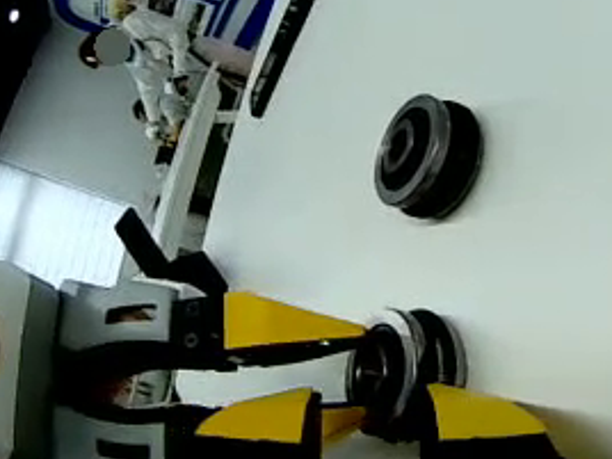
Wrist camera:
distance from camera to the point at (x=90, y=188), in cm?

It's roughly 390.4 cm from the lens.

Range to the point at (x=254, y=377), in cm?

32.2 cm.

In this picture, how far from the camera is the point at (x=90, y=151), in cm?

393.5 cm, roughly.

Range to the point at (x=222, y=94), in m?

2.167 m, roughly.

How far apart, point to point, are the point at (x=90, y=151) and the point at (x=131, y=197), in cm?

Around 55.8 cm, point to point.

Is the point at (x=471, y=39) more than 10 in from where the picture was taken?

nope

